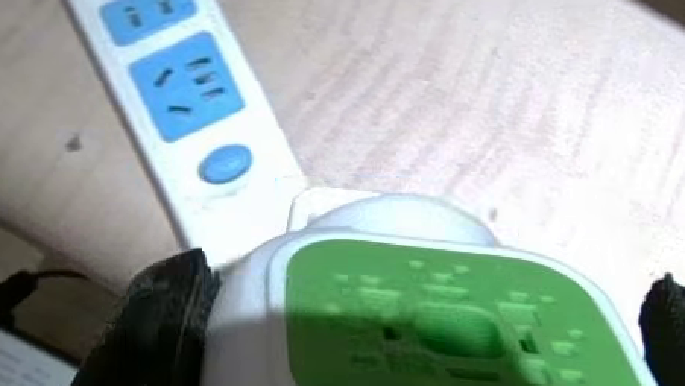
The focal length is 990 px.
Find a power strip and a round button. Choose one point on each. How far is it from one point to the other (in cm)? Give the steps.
Power strip: pixel (169, 56), depth ≈ 37.4 cm
Round button: pixel (222, 166), depth ≈ 36.7 cm
Offset in the image plane ≈ 4.8 cm
Depth offset = 37.4 - 36.7 = 0.7 cm
Total distance = sqrt(offset in the image plane^2 + depth offset^2) = sqrt(4.8^2 + 0.7^2) = 4.9 cm
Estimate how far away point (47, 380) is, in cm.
91.9
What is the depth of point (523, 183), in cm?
40.7
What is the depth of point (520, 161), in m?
0.41
